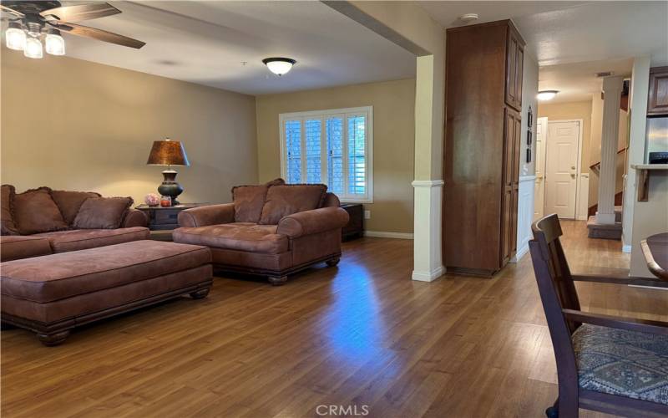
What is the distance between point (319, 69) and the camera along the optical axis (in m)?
5.20

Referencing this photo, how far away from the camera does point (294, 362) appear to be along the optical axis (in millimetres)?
2188

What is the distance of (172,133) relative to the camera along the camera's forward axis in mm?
5652

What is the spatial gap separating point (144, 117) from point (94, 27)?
1.85 meters

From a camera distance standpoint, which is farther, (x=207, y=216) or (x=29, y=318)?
(x=207, y=216)

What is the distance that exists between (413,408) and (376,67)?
4236 mm

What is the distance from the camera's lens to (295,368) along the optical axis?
212 cm

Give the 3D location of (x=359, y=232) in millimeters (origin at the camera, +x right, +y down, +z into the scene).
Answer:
(383, 358, 6238)

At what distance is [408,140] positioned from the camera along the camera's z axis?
19.4 ft

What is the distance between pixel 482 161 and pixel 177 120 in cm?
408

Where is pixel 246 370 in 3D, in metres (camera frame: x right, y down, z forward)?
(-0.44, 0.82, 2.10)

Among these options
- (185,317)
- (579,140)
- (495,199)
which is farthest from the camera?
(579,140)

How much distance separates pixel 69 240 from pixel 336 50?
3.12m

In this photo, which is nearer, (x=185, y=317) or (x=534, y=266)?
(x=534, y=266)

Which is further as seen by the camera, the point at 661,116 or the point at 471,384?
the point at 661,116

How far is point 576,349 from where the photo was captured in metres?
1.29

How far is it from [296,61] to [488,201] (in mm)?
2647

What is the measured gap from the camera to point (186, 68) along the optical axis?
5.05 m

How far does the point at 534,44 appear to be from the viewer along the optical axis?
14.2ft

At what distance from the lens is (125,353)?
2332 millimetres

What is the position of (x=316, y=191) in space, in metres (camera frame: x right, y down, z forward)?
(-0.19, -0.19, 4.49)

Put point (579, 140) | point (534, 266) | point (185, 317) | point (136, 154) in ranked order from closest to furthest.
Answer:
1. point (534, 266)
2. point (185, 317)
3. point (136, 154)
4. point (579, 140)

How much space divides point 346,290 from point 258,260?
33.4 inches
